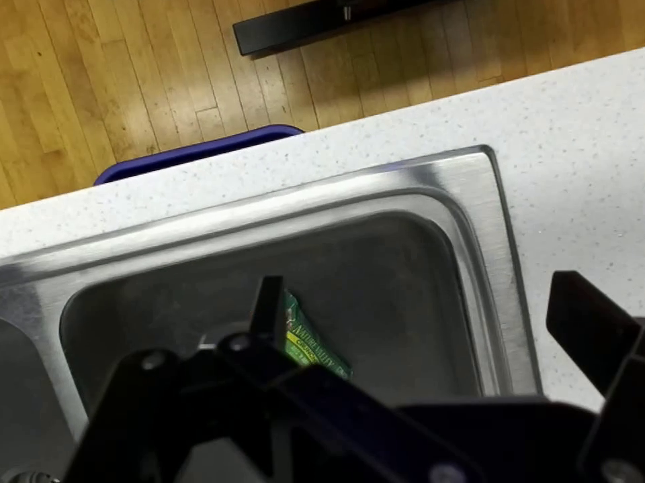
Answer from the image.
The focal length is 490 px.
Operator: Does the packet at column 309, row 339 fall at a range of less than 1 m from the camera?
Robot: Yep
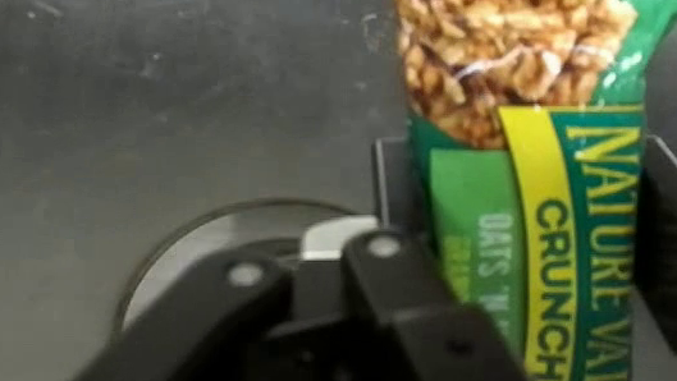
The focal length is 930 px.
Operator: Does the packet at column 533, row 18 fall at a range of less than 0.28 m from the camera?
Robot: Yep
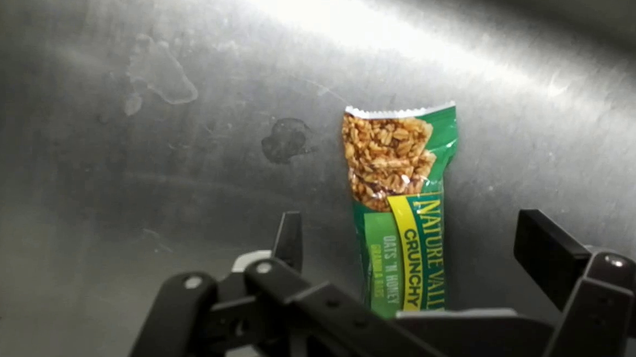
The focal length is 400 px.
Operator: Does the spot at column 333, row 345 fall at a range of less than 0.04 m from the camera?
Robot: Nope
